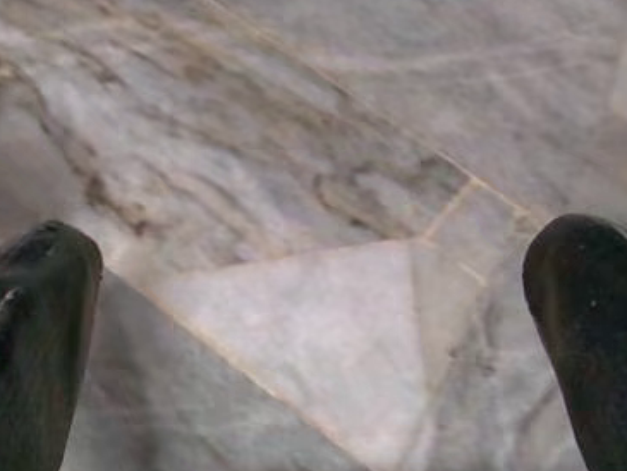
If I'm looking through this camera, how far away is the surface at [591, 107] (cm)?
80.8cm

If I'm looking through this camera, how far away is the surface at [203, 399] (cm)?
66.6cm

If I'm looking through this camera, how far away is the surface at [553, 12] (cm)?
83.3cm

If I'm looking through this camera, how far away is the surface at [569, 66] (cm)?
81.8cm

If I'm looking through this camera, how far away is the surface at [486, 234] (cm)?
74.4cm

If I'm looking through this camera, how far away is the surface at [155, 248] (cm)?
70.4cm

